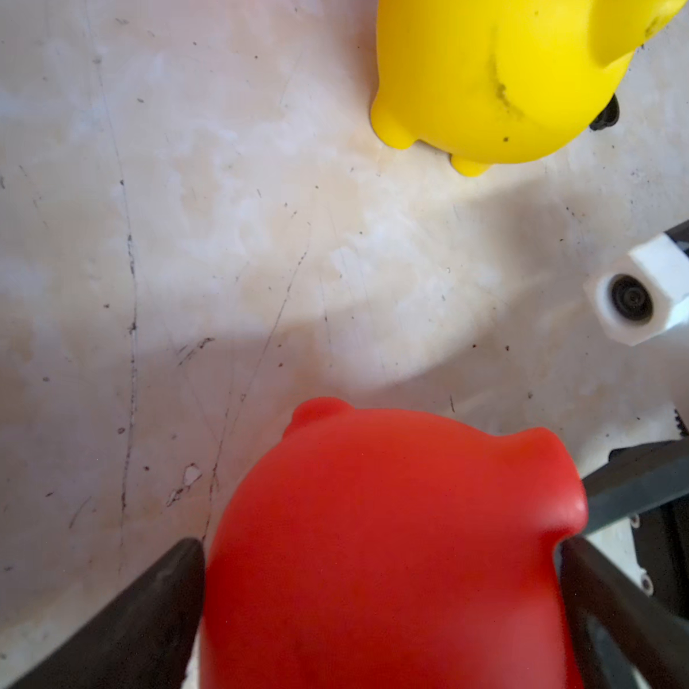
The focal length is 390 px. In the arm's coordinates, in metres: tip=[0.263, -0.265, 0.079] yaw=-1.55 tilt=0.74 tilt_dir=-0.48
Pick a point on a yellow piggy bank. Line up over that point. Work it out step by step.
Yellow piggy bank: at (501, 75)
Spot straight below the gripper: (379, 559)
Offset right in the image: about 0.055 m
Offset up in the image: about 0.151 m
Image right, in the arm's axes = (cos(yaw), sin(yaw)) = (cos(-1.55), sin(-1.55)) = (0.021, -1.000)
Image up, in the arm's axes = (-sin(yaw), cos(yaw)) = (1.000, 0.021)
Move = offset right * image right + offset up * image up = 0.055 * (0.021, -1.000) + 0.151 * (1.000, 0.021) = (0.152, -0.052) m
Target = tip + move = (0.263, -0.265) + (0.152, -0.052) = (0.415, -0.317) m
Distance to move = sqrt(0.152^2 + (-0.052)^2) = 0.161 m
Lined up already (within 0.02 m)? 0.161 >= 0.02, so no
